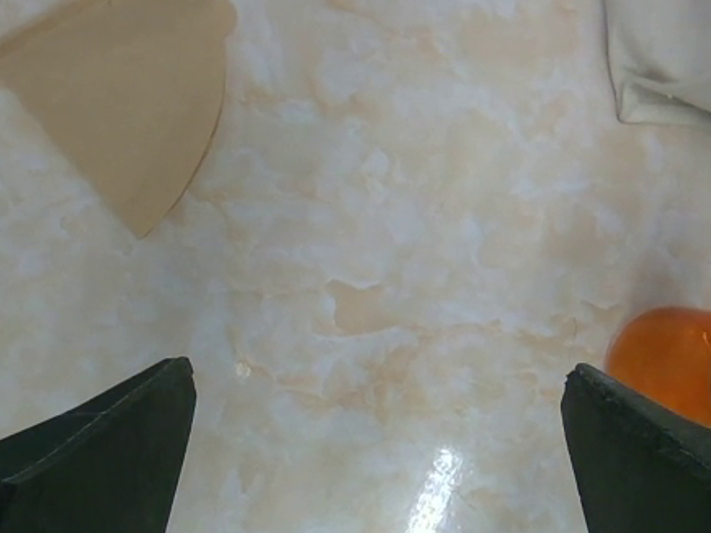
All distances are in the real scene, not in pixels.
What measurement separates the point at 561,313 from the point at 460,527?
13.4 cm

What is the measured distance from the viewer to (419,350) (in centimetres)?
34.6

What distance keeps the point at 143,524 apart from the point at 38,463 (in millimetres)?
38

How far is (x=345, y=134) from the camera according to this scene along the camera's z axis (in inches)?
13.90

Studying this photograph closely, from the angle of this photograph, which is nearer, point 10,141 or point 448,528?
point 10,141

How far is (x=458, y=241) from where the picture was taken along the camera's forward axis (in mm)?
360

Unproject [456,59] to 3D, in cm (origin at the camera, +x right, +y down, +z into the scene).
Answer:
(5.9, -11.9, 37.4)

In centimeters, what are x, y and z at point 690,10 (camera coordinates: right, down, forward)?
(18.3, -14.0, 34.9)

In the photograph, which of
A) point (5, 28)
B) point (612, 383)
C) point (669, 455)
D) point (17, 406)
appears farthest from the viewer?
point (5, 28)

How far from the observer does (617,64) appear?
38.9 centimetres

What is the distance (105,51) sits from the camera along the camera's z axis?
32.7cm

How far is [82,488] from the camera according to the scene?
95 mm

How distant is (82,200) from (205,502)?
0.161 meters

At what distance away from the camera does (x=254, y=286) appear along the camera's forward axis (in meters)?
0.331

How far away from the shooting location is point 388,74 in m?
0.363

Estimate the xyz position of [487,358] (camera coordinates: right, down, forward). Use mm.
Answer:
(74, 52, 354)

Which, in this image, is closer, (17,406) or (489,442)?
(17,406)

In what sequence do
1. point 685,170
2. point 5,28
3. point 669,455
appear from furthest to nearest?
point 685,170, point 5,28, point 669,455

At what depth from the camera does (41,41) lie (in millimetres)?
322

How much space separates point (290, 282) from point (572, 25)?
23.7 centimetres

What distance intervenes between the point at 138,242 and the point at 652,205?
30.2 centimetres
